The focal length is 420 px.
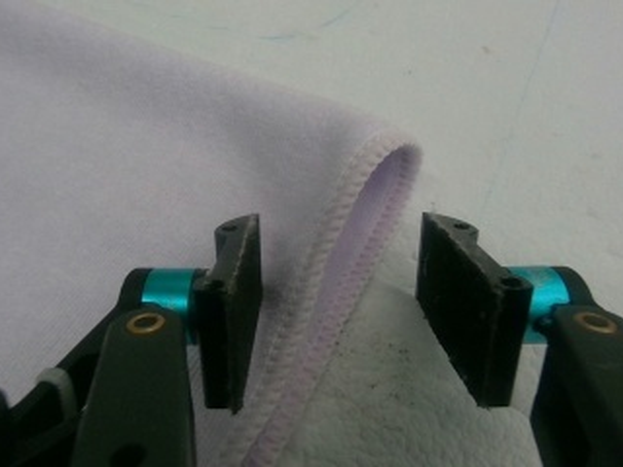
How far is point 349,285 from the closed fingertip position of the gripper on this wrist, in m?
0.010

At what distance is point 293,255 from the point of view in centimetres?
9.9

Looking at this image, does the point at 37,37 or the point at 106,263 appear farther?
the point at 37,37

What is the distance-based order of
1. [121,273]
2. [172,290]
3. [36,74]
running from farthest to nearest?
[36,74]
[121,273]
[172,290]

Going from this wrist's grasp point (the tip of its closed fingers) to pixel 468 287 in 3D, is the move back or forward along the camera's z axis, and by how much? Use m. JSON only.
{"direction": "back", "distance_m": 0.039}

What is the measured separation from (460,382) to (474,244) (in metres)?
0.039

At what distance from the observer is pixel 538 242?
0.116 m

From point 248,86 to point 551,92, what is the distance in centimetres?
10.0

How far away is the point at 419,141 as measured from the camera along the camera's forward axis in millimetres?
134

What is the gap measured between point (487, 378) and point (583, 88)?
0.392 ft

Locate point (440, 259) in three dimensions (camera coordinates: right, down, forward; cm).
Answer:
(2.5, 0.5, 8.4)

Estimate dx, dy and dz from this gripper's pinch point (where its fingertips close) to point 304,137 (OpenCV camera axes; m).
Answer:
(-0.007, -0.032, 0.001)

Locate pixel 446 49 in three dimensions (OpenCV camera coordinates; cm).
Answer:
(4.9, -6.7, 15.4)

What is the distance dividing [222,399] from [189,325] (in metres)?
0.014

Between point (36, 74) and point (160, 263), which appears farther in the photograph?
point (36, 74)

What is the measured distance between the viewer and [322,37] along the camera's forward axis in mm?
160

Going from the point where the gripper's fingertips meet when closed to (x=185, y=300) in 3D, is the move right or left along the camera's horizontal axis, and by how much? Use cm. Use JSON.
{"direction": "left", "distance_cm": 2.7}

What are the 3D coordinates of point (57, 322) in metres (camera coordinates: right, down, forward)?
(-0.067, 0.023, 0.108)

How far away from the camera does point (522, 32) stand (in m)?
0.157

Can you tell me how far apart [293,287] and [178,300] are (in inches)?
1.06

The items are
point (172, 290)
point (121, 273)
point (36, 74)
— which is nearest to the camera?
point (172, 290)

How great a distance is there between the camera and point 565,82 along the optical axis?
14.4 cm

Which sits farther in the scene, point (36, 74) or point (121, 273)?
point (36, 74)

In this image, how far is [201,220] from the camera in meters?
0.109

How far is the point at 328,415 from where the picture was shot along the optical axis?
0.097 m

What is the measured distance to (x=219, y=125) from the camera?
127 mm

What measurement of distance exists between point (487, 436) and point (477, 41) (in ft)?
0.433
